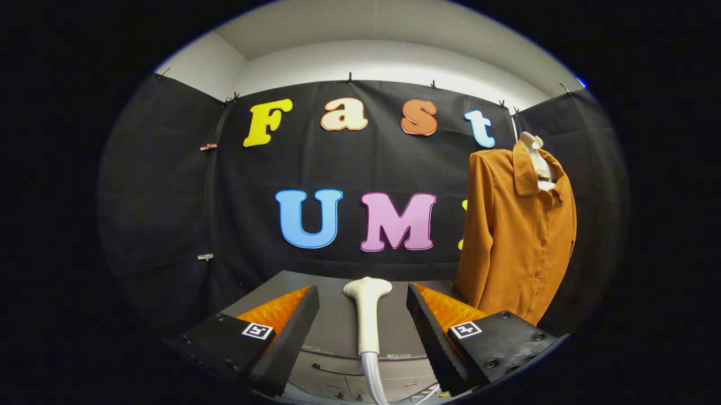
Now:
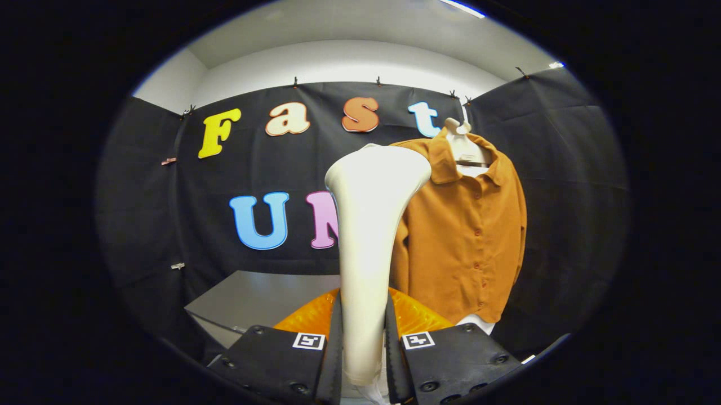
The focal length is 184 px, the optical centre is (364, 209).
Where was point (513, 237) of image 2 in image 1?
[565, 250]
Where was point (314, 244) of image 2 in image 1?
[364, 246]
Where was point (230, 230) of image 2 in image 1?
[272, 225]
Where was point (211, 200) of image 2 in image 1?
[253, 191]
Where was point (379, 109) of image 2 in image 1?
[438, 114]
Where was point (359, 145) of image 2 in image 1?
[418, 149]
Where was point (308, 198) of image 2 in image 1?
[364, 198]
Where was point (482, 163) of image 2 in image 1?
[549, 178]
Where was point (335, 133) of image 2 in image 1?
[394, 133]
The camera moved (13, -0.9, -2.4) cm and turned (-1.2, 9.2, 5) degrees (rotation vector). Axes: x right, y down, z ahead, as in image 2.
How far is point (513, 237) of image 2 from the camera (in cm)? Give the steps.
In image 1: (565, 250)
Lens distortion: too large to triangulate
Depth ≈ 38.4 cm
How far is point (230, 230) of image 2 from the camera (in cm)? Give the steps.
In image 1: (272, 225)
Lens distortion: too large to triangulate
Depth ≈ 79.3 cm
